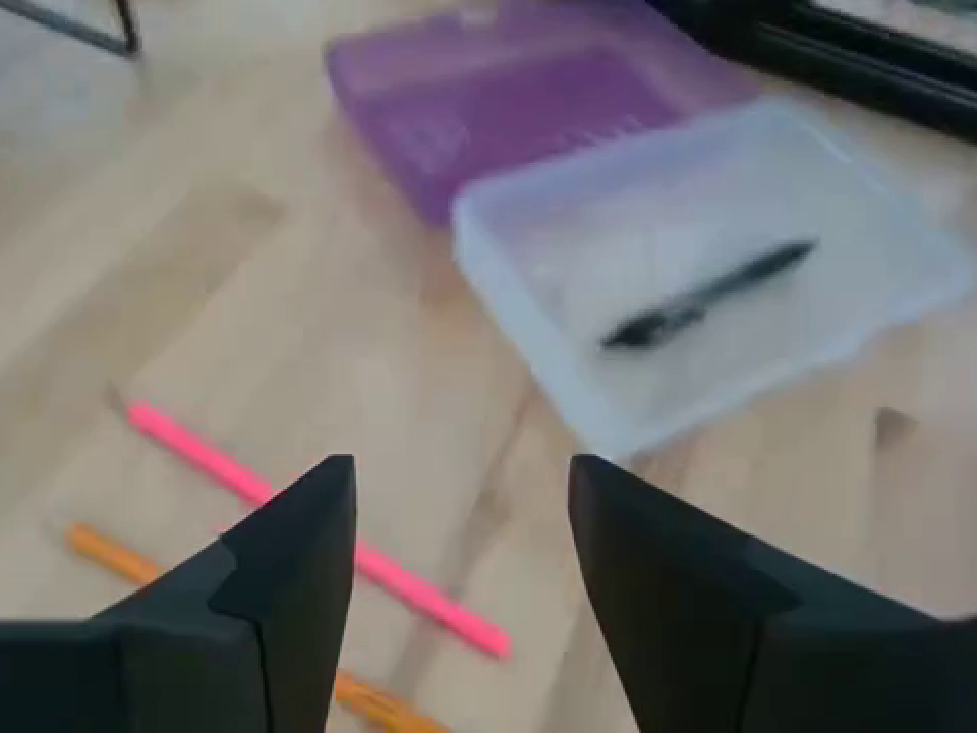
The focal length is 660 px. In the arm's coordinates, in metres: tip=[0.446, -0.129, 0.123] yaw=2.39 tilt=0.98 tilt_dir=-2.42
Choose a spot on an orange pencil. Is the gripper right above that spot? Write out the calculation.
Orange pencil: pixel (349, 695)
Where the gripper would land: (383, 657)
Offset right in the picture ≈ -0.010 m
Offset up in the picture ≈ -0.011 m
Picture right, in the arm's axes = (cos(yaw), sin(yaw)) = (cos(2.39), sin(2.39)) = (-0.731, 0.683)
Picture up, in the arm's axes = (-sin(yaw), cos(yaw)) = (-0.683, -0.731)
Move = offset right × picture right + offset up × picture up = -0.010 × (-0.731, 0.683) + (-0.011) × (-0.683, -0.731) = (0.015, 0.001) m
Target = tip + move = (0.446, -0.129) + (0.015, 0.001) = (0.461, -0.128) m
Distance to move = √(0.015² + 0.001²) = 0.015 m
Lined up (within 0.02 m)? 0.015 < 0.02, so yes
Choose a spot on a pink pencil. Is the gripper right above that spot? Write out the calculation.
Pink pencil: pixel (479, 632)
Where the gripper would land: (383, 657)
Offset right in the picture ≈ 0.031 m
Offset up in the picture ≈ 0.008 m
Picture right, in the arm's axes = (cos(yaw), sin(yaw)) = (cos(2.39), sin(2.39)) = (-0.731, 0.683)
Picture up, in the arm's axes = (-sin(yaw), cos(yaw)) = (-0.683, -0.731)
Move = offset right × picture right + offset up × picture up = 0.031 × (-0.731, 0.683) + 0.008 × (-0.683, -0.731) = (-0.028, 0.015) m
Target = tip + move = (0.446, -0.129) + (-0.028, 0.015) = (0.418, -0.114) m
Distance to move = √((-0.028)² + 0.015²) = 0.032 m
Lined up (within 0.02 m)? 0.032 ≥ 0.02, so no
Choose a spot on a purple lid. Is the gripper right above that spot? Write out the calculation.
Purple lid: pixel (485, 90)
Where the gripper would land: (383, 657)
Offset right in the picture ≈ 0.052 m
Offset up in the picture ≈ 0.310 m
Picture right, in the arm's axes = (cos(yaw), sin(yaw)) = (cos(2.39), sin(2.39)) = (-0.731, 0.683)
Picture up, in the arm's axes = (-sin(yaw), cos(yaw)) = (-0.683, -0.731)
Move = offset right × picture right + offset up × picture up = 0.052 × (-0.731, 0.683) + 0.310 × (-0.683, -0.731) = (-0.250, -0.191) m
Target = tip + move = (0.446, -0.129) + (-0.250, -0.191) = (0.196, -0.320) m
Distance to move = √((-0.250)² + (-0.191)²) = 0.315 m
Lined up (within 0.02 m)? 0.315 ≥ 0.02, so no
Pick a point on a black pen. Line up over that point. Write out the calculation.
Black pen: pixel (642, 332)
Where the gripper would land: (383, 657)
Offset right in the picture ≈ 0.109 m
Offset up in the picture ≈ 0.134 m
Picture right, in the arm's axes = (cos(yaw), sin(yaw)) = (cos(2.39), sin(2.39)) = (-0.731, 0.683)
Picture up, in the arm's axes = (-sin(yaw), cos(yaw)) = (-0.683, -0.731)
Move = offset right × picture right + offset up × picture up = 0.109 × (-0.731, 0.683) + 0.134 × (-0.683, -0.731) = (-0.171, -0.024) m
Target = tip + move = (0.446, -0.129) + (-0.171, -0.024) = (0.275, -0.153) m
Distance to move = √((-0.171)² + (-0.024)²) = 0.173 m
Lined up before moving (within 0.02 m)? 0.173 ≥ 0.02, so no
